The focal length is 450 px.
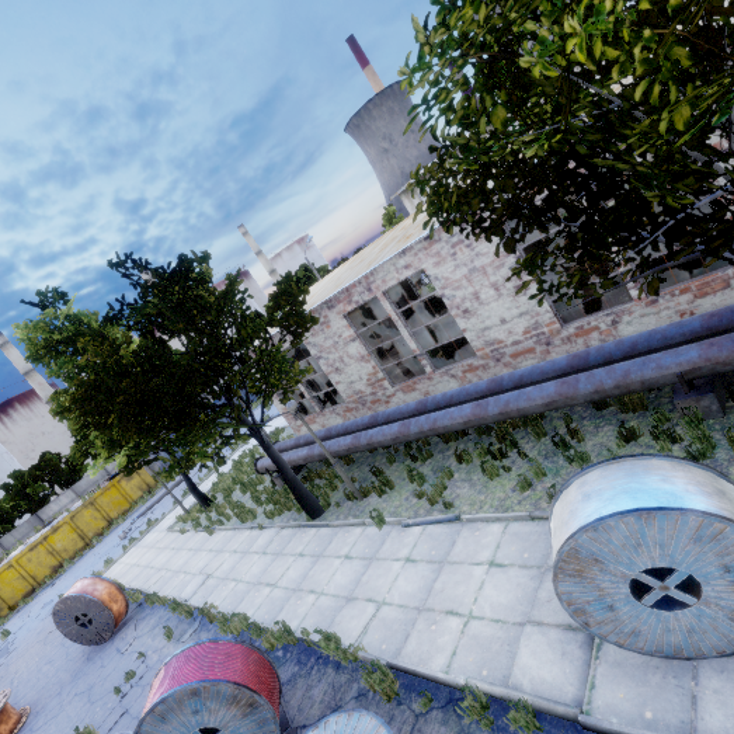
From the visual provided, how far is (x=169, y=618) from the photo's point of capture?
1319cm

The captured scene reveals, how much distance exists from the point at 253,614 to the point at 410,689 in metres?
5.57

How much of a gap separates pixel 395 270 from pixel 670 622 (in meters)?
10.6

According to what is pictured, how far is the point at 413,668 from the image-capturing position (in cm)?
657

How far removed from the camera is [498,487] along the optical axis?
9.42m

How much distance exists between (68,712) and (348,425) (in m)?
11.1

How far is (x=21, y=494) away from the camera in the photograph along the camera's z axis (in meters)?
37.9

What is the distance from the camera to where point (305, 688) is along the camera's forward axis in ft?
25.1

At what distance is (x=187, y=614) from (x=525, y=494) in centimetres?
982

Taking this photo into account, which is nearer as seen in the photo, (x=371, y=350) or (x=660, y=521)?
(x=660, y=521)

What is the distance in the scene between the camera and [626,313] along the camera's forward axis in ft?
35.2

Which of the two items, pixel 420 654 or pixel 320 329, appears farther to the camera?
pixel 320 329

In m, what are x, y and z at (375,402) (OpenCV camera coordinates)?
(0.29, 1.35, 16.97)

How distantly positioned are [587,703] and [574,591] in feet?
4.43

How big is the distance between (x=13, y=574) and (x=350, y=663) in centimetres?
3072

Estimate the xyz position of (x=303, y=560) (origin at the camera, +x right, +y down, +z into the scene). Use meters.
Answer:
(-1.66, 5.04, 11.49)

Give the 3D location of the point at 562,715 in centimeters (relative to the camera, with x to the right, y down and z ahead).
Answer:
(219, 393, 503)

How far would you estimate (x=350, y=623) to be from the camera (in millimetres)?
8338

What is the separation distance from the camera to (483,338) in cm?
1309

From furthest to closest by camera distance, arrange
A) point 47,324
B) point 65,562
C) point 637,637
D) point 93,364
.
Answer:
point 65,562
point 47,324
point 93,364
point 637,637

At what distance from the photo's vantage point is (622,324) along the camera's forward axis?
10.9 metres

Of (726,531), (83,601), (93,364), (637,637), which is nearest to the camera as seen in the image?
(726,531)

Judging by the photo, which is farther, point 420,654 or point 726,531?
point 420,654
